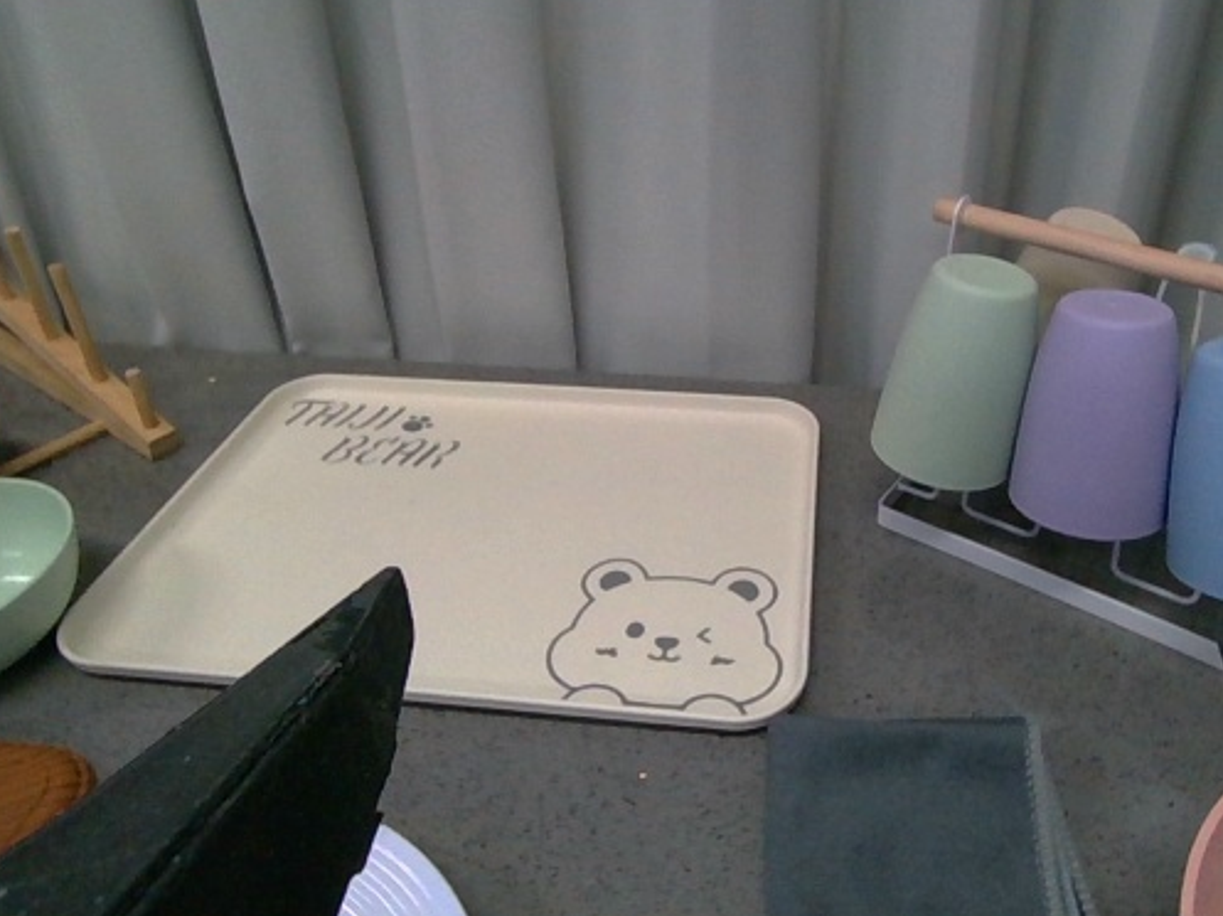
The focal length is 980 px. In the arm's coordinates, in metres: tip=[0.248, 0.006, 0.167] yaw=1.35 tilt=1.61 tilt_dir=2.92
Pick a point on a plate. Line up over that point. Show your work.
Plate: pixel (402, 912)
Going straight down, the gripper lands: below the image
Gap right in the image ≈ -0.126 m
Gap up in the image ≈ 0.135 m
Image right, in the arm's axes = (cos(yaw), sin(yaw)) = (cos(1.35), sin(1.35)) = (0.219, 0.976)
Image up, in the arm's axes = (-sin(yaw), cos(yaw)) = (-0.976, 0.219)
Move = gap right · image right + gap up · image up = -0.126 · (0.219, 0.976) + 0.135 · (-0.976, 0.219) = (-0.159, -0.093) m
Goal = tip + move = (0.248, 0.006) + (-0.159, -0.093) = (0.089, -0.087) m
Distance to move = √((-0.159)² + (-0.093)²) = 0.184 m
Lined up already (within 0.02 m)? 0.184 ≥ 0.02, so no
